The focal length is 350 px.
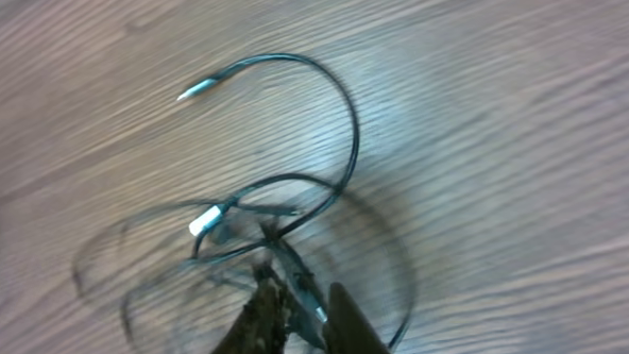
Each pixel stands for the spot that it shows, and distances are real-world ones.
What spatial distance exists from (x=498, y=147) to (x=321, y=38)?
15.9 cm

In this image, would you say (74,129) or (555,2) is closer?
(555,2)

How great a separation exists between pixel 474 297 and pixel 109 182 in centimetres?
31.7

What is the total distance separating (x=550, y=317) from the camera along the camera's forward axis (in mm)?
252

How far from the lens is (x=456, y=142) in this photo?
0.260 m

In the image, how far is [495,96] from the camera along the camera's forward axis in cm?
25.5

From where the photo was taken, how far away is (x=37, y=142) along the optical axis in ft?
1.031

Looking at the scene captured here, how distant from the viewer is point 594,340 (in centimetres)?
24.8

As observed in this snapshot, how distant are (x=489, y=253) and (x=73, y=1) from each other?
16.27 inches

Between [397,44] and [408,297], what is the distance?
195mm

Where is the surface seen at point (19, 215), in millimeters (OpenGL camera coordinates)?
(-277, -36, -318)

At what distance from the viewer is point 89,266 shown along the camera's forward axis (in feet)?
1.010

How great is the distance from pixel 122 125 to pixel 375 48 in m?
0.227

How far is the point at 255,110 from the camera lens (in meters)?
0.282

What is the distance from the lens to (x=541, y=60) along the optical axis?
250 mm

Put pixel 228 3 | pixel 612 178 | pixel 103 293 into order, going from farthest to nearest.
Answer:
1. pixel 103 293
2. pixel 228 3
3. pixel 612 178

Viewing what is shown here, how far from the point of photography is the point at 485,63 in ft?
0.839

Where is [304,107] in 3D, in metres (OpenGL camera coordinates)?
(-0.008, 0.056, -0.276)

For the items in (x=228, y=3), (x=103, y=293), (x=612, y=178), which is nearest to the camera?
(x=612, y=178)

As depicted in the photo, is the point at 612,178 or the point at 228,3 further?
the point at 228,3

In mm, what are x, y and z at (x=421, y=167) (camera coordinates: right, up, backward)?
(81, 7, -264)

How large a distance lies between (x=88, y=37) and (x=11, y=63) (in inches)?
3.34

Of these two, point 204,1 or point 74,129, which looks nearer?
point 204,1
